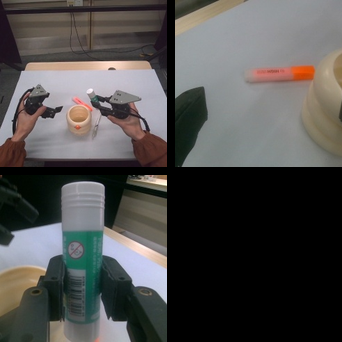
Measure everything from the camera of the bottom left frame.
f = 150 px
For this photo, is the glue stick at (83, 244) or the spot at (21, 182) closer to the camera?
the glue stick at (83, 244)
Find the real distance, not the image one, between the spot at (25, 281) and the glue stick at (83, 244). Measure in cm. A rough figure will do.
15 centimeters
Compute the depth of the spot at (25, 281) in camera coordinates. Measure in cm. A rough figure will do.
20 centimeters
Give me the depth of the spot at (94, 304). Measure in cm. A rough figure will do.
10 centimeters
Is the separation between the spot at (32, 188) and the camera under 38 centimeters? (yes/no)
no
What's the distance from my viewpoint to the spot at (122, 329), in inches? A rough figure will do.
10 inches
